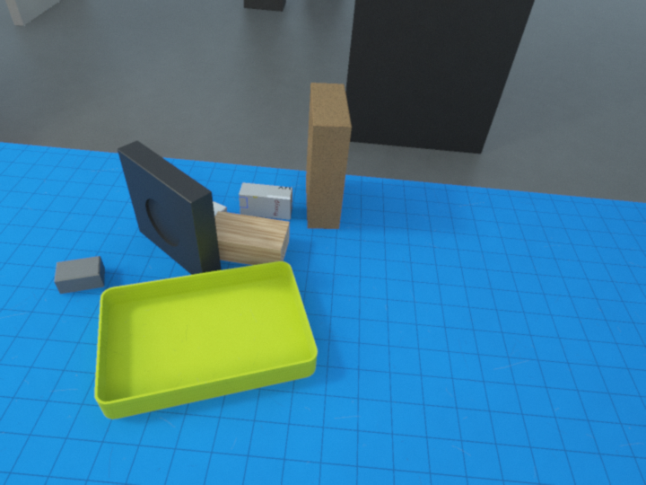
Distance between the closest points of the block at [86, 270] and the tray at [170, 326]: 2.4 centimeters
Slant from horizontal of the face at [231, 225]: 0 deg
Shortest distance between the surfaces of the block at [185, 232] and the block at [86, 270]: 5.0 centimeters
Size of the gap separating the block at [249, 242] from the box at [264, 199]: 2.7 centimeters
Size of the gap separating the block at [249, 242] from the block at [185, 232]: 0.4 centimeters
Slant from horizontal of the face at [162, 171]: 0 deg
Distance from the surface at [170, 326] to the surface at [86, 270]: 9.2 centimeters
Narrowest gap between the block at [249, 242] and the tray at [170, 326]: 1.1 centimeters
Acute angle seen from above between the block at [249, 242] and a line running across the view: 9 deg
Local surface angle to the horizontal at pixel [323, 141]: 90 deg
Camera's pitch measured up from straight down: 46 deg
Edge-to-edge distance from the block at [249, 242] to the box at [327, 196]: 2.6 centimeters
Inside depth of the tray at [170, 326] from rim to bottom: 2.1 centimeters
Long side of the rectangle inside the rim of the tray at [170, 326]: 15.5 centimeters
